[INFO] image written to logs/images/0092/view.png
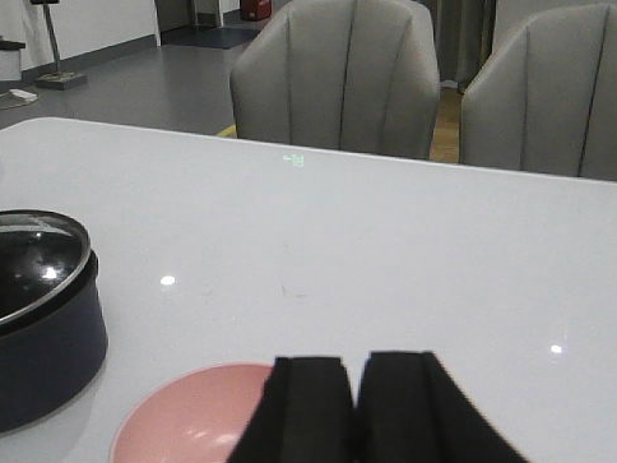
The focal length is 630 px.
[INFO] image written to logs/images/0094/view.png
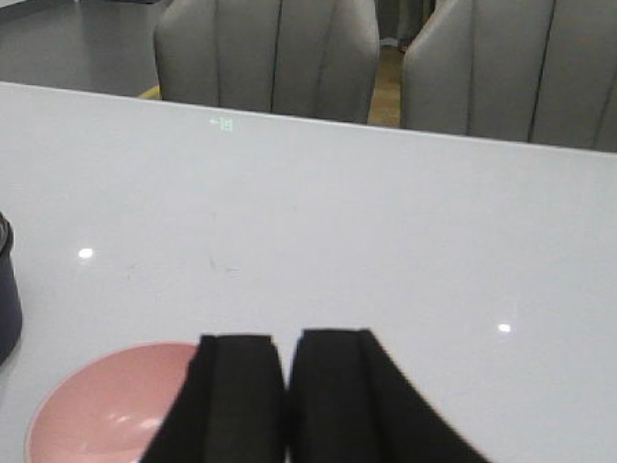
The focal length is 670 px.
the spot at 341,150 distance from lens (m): 0.857
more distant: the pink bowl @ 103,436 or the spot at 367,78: spot at 367,78
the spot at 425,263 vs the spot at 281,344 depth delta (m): 0.105
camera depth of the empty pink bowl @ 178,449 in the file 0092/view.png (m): 0.417
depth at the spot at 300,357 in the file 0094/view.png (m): 0.107
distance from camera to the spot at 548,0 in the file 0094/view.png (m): 1.240
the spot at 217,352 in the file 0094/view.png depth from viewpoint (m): 0.106
